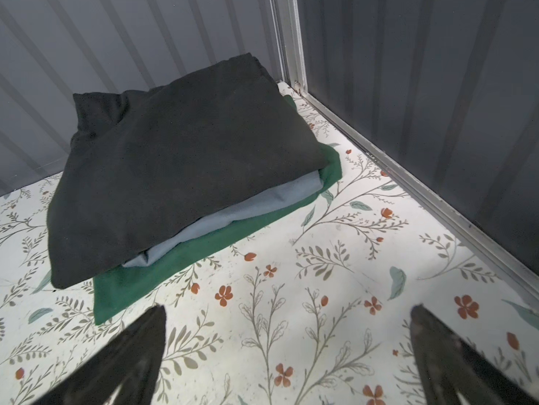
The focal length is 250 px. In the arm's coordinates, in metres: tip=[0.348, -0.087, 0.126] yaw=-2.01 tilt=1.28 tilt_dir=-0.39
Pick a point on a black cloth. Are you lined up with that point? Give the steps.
Black cloth: pixel (178, 150)
Where the gripper would land if lowered vertically: (311, 380)
Gap right in the image: about -0.105 m
Gap up in the image: about 0.153 m
Image right, in the arm's axes = (cos(yaw), sin(yaw)) = (cos(-2.01), sin(-2.01)) = (-0.425, -0.905)
Image up, in the arm's axes = (-sin(yaw), cos(yaw)) = (0.905, -0.425)
Move = gap right * image right + gap up * image up = -0.105 * (-0.425, -0.905) + 0.153 * (0.905, -0.425) = (0.183, 0.030) m
New position = tip + move = (0.348, -0.087) + (0.183, 0.030) = (0.531, -0.057) m
Length of the move = sqrt(0.183^2 + 0.030^2) = 0.185 m
Lined up (within 0.02 m)? 0.185 >= 0.02, so no
